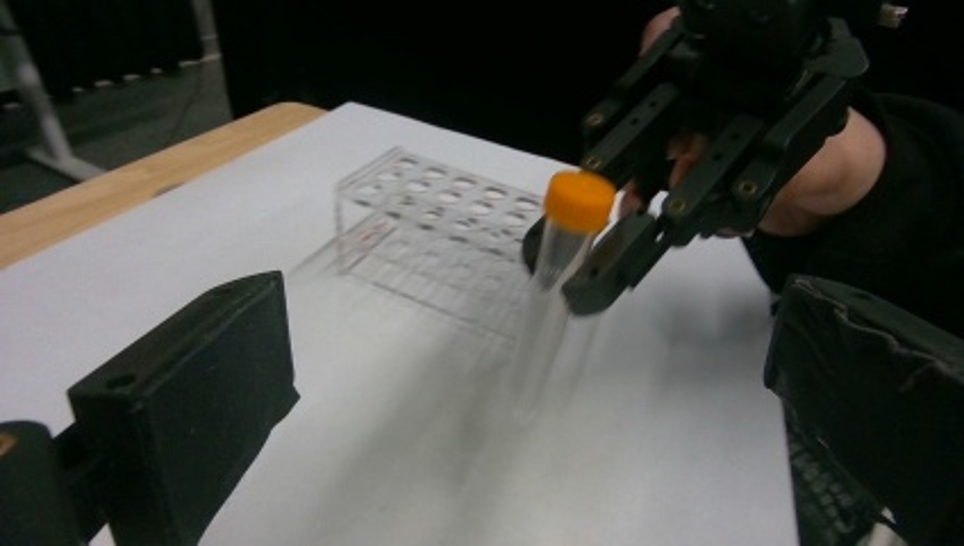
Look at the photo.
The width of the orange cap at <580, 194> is 2.0 centimeters.
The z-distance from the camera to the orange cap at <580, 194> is 14.9 centimeters.
